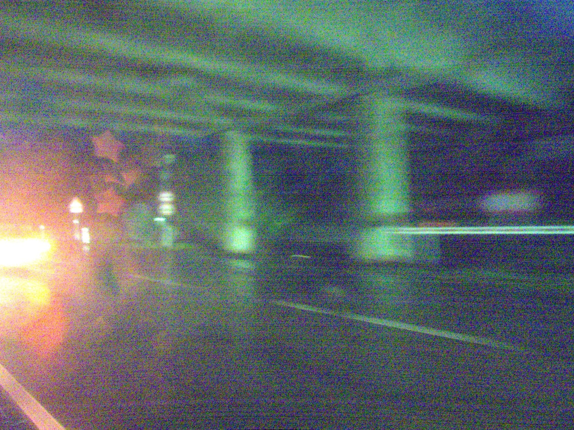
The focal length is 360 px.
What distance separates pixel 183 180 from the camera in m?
30.4

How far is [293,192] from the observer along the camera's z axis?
2438cm

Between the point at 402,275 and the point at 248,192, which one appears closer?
the point at 402,275

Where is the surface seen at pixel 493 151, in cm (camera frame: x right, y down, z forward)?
(1099, -329, 1948)

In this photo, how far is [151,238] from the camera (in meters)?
24.0

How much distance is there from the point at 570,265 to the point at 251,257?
9787 millimetres

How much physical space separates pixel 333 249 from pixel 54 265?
36.4 feet

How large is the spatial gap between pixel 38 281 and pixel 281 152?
21564mm

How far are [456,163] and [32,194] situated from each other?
4276cm

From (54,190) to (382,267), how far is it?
37338mm

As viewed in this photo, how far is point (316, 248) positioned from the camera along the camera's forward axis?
1705cm

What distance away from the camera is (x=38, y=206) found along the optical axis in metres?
39.6

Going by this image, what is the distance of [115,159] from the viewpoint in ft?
109

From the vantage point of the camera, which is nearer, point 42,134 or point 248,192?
point 248,192

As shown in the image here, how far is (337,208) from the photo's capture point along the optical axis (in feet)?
69.4

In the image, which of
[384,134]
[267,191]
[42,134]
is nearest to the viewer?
[384,134]

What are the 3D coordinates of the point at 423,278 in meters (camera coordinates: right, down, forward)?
(3.57, 1.63, 9.54)

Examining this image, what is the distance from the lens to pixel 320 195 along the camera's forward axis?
23467 millimetres

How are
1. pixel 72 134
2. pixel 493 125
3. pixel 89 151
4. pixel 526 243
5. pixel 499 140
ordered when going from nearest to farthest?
pixel 526 243 < pixel 493 125 < pixel 499 140 < pixel 89 151 < pixel 72 134

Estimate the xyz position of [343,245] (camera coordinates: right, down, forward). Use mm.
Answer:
(2691, 1429, 17136)

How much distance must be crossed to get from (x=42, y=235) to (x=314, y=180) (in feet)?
61.9

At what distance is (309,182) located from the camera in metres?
24.3

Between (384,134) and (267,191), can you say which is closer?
(384,134)
